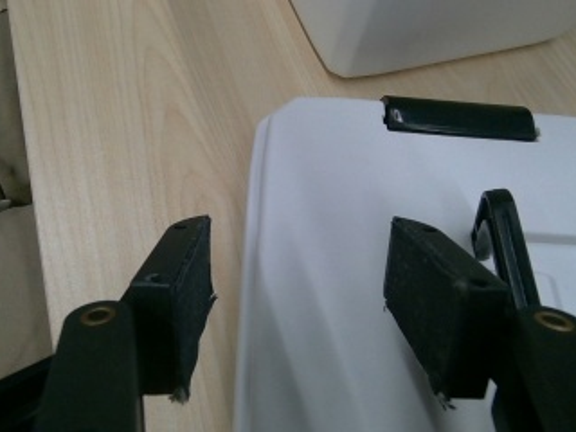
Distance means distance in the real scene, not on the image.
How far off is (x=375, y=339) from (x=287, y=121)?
0.092 metres

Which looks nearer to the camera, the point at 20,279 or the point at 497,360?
the point at 497,360

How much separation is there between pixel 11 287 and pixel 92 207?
116 mm

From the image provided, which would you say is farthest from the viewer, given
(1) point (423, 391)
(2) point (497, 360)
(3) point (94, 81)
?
(3) point (94, 81)

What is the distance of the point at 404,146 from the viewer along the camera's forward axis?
0.167m

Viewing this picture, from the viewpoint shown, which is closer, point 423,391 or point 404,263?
point 404,263

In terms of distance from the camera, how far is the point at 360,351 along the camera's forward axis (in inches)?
5.26

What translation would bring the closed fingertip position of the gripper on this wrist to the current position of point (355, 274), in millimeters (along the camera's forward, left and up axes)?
(31, -23, -15)

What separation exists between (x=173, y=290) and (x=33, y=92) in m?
0.176

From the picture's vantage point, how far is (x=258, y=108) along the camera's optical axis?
201 mm

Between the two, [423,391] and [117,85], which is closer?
[423,391]

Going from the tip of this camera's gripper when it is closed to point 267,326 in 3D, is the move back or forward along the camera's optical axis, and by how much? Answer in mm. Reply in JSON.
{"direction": "forward", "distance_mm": 21}

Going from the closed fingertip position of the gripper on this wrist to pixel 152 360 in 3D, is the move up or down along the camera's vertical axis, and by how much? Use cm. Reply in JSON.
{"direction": "down", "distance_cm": 2.1}

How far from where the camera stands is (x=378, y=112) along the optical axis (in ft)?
0.566

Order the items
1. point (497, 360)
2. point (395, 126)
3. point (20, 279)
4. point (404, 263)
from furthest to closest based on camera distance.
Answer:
point (20, 279) → point (395, 126) → point (404, 263) → point (497, 360)

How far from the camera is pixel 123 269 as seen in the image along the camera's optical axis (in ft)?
0.524

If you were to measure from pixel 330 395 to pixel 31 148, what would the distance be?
168 mm

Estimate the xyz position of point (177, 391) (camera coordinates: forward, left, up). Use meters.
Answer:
(0.074, 0.021, -0.034)

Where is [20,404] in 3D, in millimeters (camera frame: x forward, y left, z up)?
(61, 44, -31)

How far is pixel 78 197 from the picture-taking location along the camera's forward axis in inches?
6.66

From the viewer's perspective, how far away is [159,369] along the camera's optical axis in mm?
72

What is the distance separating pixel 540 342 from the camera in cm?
6.3

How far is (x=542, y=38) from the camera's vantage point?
238mm

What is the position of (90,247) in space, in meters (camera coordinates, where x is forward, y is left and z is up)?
(0.161, 0.084, -0.014)

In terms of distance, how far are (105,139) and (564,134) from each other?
0.690ft

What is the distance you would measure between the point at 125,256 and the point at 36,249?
0.133 meters

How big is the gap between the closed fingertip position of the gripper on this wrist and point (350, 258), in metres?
0.041
